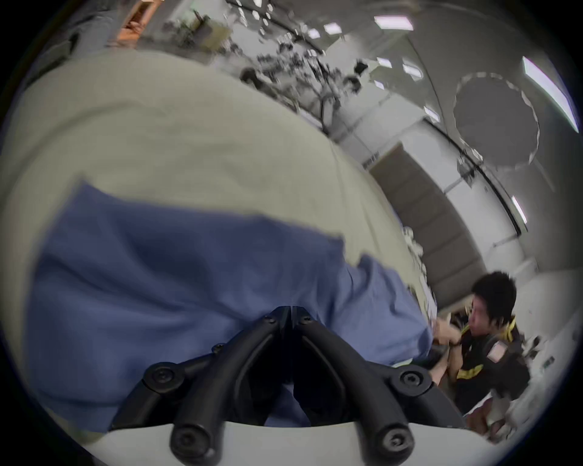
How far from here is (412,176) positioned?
902 millimetres

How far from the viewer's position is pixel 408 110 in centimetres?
193.4

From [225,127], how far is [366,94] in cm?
410.3

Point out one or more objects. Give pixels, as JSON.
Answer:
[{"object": "blue cloth", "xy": [158, 268]}]

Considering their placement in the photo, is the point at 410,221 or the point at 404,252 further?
the point at 410,221

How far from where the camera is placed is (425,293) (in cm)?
58.4

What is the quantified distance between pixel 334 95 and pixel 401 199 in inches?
76.95

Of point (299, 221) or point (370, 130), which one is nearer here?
point (299, 221)

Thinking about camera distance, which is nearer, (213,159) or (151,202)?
(151,202)

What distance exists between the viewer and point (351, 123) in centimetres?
287.9

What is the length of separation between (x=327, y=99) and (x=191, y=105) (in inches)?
100.13

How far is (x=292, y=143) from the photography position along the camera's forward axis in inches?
15.11

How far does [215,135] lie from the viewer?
200 mm

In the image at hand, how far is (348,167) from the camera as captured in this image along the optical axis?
69.3cm

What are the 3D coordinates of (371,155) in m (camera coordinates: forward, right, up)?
(2.418, 1.287, 1.277)

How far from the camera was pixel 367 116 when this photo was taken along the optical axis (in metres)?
2.60

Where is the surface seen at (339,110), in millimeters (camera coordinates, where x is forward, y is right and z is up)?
(3231, 1095, 2855)

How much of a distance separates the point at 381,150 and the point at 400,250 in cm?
252.3
